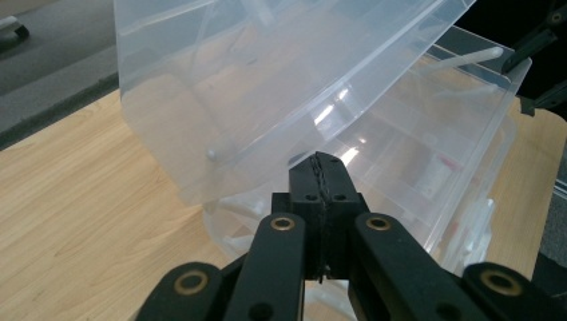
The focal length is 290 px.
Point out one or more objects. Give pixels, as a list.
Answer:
- box (203, 98)

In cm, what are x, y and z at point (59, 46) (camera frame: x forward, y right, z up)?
(137.0, -106.8, 54.6)

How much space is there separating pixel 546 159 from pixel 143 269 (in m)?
0.562

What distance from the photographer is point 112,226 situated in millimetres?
328

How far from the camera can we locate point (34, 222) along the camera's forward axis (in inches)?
12.75

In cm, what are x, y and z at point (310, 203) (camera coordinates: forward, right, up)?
(8.3, 0.8, -1.2)

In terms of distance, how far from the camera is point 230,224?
338mm

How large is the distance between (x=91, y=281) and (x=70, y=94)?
3.991 feet

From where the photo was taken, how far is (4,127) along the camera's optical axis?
3.585ft

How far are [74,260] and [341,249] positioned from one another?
334 mm

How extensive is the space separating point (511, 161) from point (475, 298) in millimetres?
474

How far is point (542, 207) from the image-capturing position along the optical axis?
377 millimetres

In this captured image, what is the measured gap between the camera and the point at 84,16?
4.987 ft

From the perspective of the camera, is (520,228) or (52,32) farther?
(52,32)

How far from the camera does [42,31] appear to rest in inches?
56.09

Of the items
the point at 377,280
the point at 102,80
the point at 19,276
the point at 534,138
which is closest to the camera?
the point at 377,280

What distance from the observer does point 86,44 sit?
4.573ft

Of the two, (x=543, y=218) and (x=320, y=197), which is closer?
(x=320, y=197)
